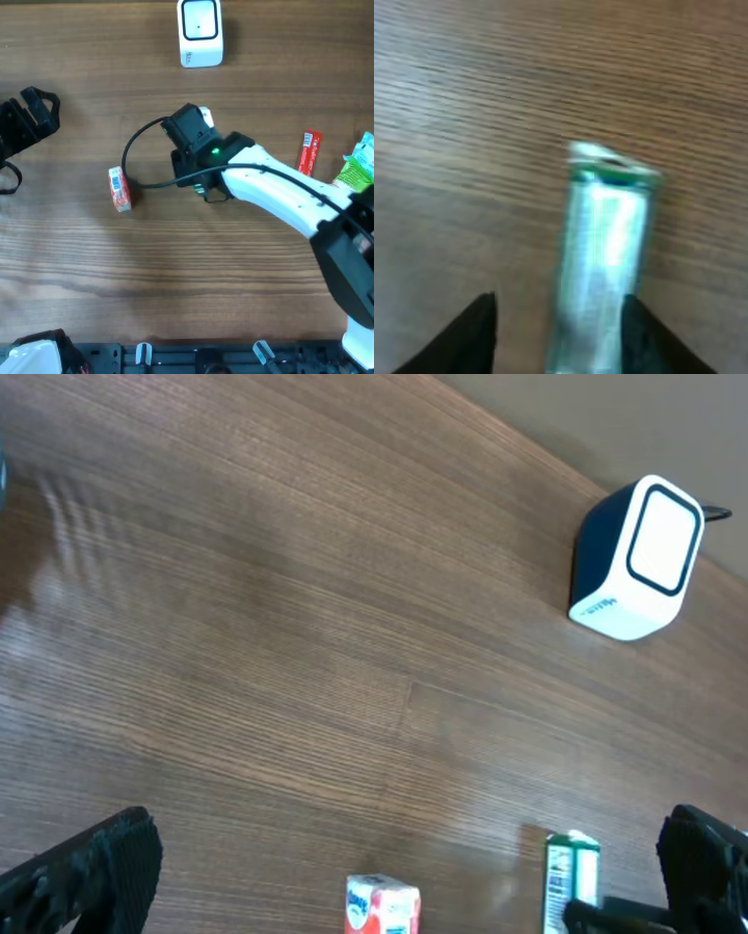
Query: From the camera's point of view, is the scanner @ (633, 559) or the spot at pixel (126, 776) farther away?
Result: It would be the scanner @ (633, 559).
Query: How far away does the spot at pixel (148, 752) sit from the point where this was shot?
Result: The spot at pixel (148, 752) sits about 29.5 centimeters away.
Query: Of the spot at pixel (198, 439) and the spot at pixel (105, 769), which lies nearer to the camera?
Result: The spot at pixel (105, 769) is closer.
Query: Which is closest to the camera between the spot at pixel (698, 877) and the spot at pixel (281, 804)?
Result: It's the spot at pixel (698, 877).
Query: Does the spot at pixel (102, 852) sit beyond the 4.5 centimeters mark from the camera?
Result: yes
Query: Let me check the distance from the scanner @ (633, 559) to the spot at pixel (126, 776).
Result: Approximately 39.7 centimeters.
